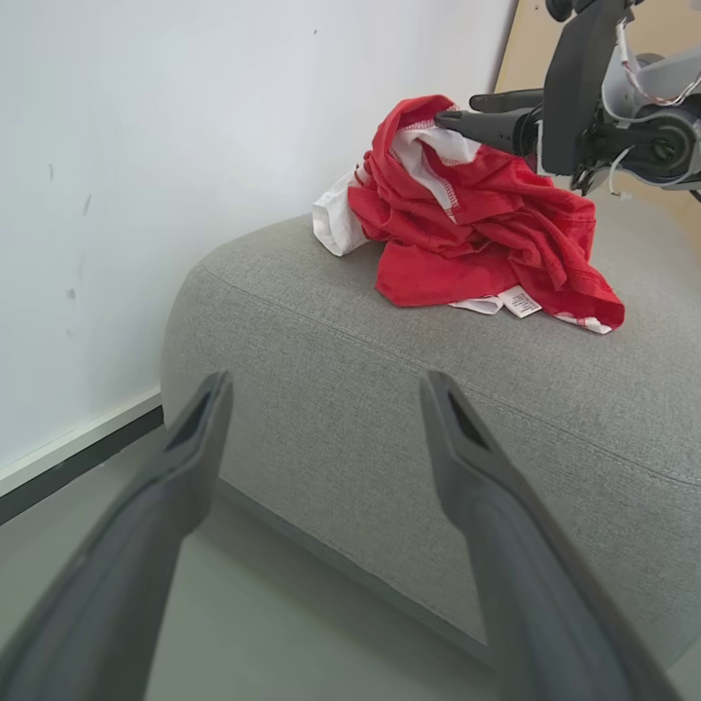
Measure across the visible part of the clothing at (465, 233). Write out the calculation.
Physical size ≈ 25.6 cm
Edge pixels: (363, 160), (604, 332)
Size in pixels = √((604 - 363)² + (332 - 160)²) = 296 px
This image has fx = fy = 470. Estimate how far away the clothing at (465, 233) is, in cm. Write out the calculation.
Depth = focal length · physical size / size in pixels = 470 · 25.6 / 296 = 40.6 cm
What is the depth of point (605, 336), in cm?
41.0
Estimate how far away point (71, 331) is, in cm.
52.3
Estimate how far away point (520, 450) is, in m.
0.352
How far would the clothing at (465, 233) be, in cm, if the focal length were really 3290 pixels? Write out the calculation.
Depth = focal length · physical size / size in pixels = 3290 · 25.6 / 296 = 284.5 cm
